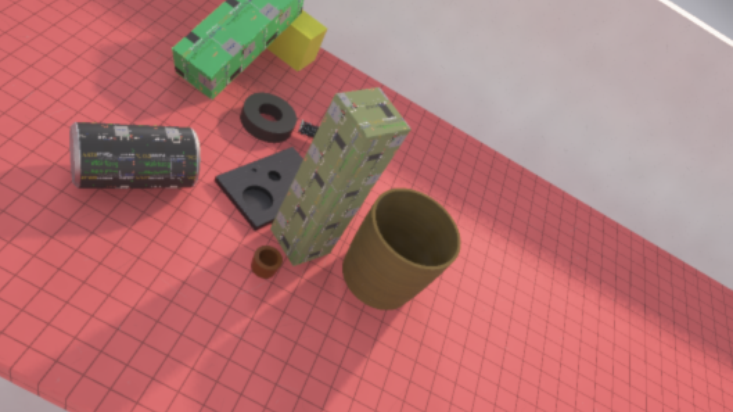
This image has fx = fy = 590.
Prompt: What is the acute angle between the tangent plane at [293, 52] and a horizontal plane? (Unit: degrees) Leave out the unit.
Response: 90

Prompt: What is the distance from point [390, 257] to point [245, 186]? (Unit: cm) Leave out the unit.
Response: 20.2

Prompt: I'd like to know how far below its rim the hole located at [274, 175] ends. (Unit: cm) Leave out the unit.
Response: 0.8

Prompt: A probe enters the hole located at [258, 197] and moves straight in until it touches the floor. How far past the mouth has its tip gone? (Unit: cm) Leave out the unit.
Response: 0.8

